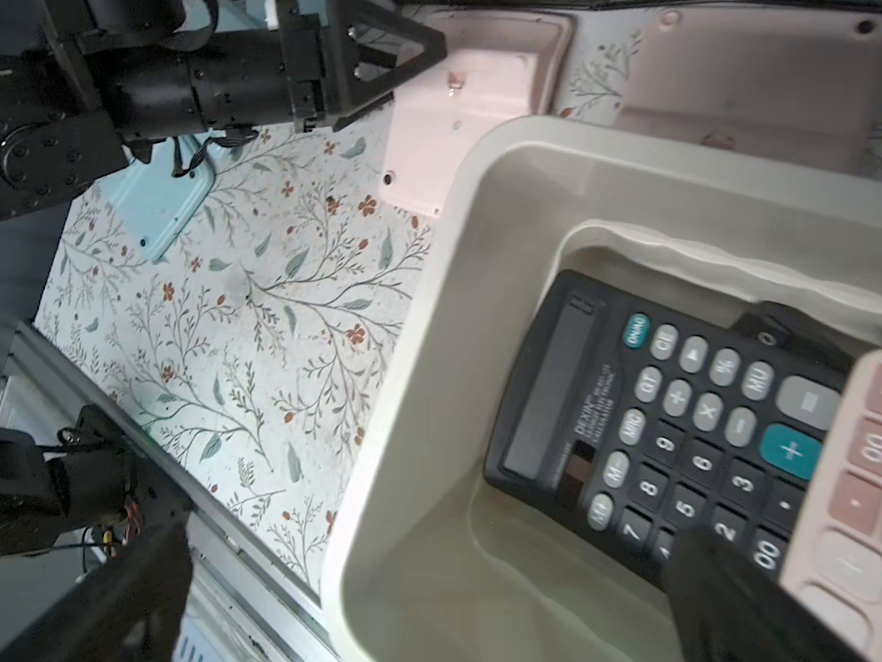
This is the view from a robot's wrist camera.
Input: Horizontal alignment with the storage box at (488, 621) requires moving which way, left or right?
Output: right
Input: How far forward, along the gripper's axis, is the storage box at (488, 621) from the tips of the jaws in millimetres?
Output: 80
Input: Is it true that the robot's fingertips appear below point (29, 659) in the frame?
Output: no
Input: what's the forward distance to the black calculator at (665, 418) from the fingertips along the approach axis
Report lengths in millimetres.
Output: 131
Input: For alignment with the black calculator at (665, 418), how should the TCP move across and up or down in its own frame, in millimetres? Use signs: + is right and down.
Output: [113, 91]
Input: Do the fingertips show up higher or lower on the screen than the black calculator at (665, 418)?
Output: lower
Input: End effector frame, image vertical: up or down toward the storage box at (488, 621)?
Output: down
